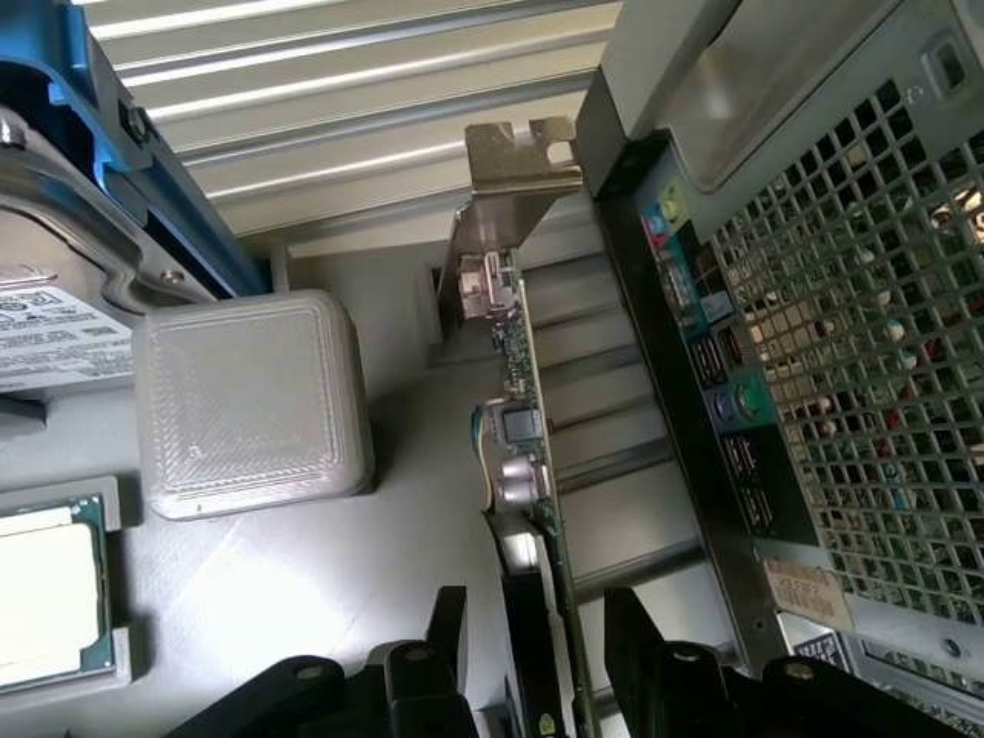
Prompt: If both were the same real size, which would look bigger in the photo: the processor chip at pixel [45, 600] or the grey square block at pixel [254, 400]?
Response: the grey square block

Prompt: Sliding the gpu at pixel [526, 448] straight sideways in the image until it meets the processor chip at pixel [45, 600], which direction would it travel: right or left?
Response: left

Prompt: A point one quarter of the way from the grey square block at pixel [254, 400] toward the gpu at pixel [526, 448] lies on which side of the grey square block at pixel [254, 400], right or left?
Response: right

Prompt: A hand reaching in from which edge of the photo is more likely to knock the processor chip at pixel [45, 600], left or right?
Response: left

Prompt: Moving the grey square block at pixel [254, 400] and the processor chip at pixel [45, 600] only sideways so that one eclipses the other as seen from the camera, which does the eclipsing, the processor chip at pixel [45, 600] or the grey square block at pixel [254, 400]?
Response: the grey square block

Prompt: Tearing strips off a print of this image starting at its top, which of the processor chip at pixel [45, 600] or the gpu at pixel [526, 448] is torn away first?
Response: the gpu

